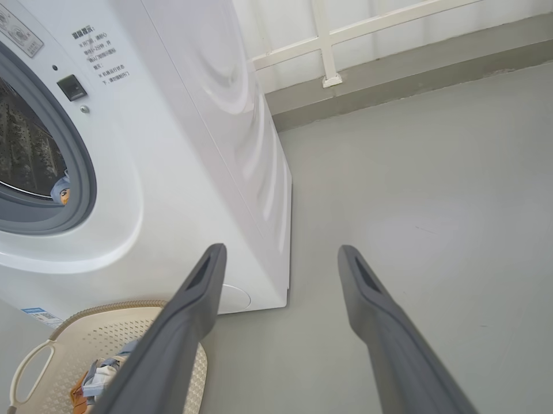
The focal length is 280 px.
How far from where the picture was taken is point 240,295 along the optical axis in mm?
482

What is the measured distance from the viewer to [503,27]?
842 mm

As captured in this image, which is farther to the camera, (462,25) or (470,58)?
(462,25)

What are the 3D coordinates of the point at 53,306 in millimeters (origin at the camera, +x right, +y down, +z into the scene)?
(-448, 200, 549)

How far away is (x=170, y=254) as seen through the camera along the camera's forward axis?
409mm

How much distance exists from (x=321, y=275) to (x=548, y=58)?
2.935 ft

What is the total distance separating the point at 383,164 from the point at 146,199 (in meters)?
0.567

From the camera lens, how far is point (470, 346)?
0.389m

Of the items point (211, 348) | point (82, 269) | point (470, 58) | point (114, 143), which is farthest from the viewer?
point (470, 58)

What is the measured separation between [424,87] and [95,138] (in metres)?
0.885

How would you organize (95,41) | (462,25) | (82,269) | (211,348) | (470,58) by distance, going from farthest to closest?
(462,25)
(470,58)
(211,348)
(82,269)
(95,41)

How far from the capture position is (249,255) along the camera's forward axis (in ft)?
1.310

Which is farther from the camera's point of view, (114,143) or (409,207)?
(409,207)

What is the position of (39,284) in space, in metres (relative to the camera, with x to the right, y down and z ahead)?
(-0.431, 0.142, 0.494)

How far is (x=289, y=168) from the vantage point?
0.816 metres

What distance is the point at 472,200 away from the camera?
548 millimetres

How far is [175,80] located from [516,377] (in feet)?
1.739

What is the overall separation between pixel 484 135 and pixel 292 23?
2.038 ft

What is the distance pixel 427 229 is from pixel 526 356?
23.9 cm

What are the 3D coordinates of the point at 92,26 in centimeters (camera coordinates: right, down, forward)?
(-14.4, -14.1, 21.2)

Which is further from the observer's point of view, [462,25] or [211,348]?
[462,25]

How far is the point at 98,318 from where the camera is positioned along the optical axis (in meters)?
0.512

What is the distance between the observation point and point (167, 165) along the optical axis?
298 mm
